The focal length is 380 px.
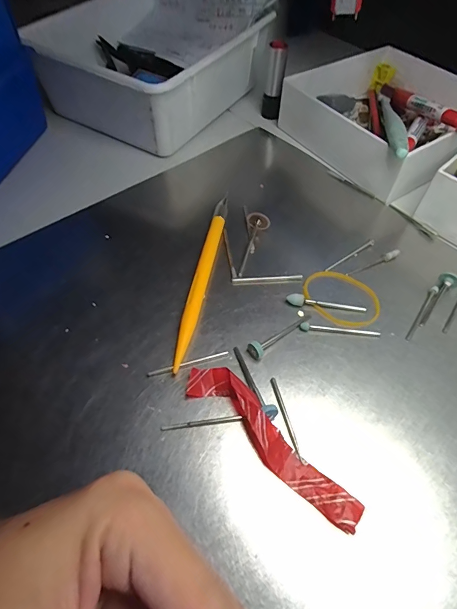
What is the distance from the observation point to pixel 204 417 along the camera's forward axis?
0.185 m

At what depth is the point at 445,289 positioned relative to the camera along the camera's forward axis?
0.232 meters

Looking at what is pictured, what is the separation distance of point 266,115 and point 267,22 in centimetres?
7.2

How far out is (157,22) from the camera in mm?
404

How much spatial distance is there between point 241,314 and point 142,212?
146mm

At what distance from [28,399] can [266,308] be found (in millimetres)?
136

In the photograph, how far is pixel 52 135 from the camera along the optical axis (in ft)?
1.126

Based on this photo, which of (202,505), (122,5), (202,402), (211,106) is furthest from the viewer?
(122,5)

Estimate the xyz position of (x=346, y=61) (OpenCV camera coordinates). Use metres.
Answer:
(0.108, -0.222, 0.345)

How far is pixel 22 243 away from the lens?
0.862ft

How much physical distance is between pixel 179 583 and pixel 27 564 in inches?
1.62

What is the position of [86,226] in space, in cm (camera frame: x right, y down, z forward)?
(-10.7, -5.9, 28.8)

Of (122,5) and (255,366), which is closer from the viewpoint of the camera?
(255,366)

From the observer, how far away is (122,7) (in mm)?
370

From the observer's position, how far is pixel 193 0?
0.370m

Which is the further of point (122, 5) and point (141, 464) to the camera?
point (122, 5)

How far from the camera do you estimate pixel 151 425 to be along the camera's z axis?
7.18 inches

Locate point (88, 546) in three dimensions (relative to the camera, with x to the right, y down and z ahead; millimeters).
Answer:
(-38, 66, 104)

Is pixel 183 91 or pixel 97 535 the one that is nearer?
pixel 97 535

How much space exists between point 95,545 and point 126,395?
92 mm

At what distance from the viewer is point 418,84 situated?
1.158 feet

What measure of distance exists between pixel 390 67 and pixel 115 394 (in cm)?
38.7

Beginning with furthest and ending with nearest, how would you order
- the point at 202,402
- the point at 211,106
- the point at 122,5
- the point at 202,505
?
the point at 122,5, the point at 211,106, the point at 202,402, the point at 202,505
